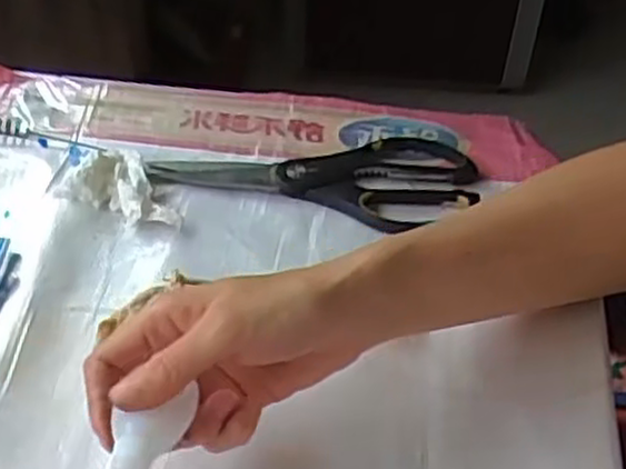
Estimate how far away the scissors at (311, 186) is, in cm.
55.3
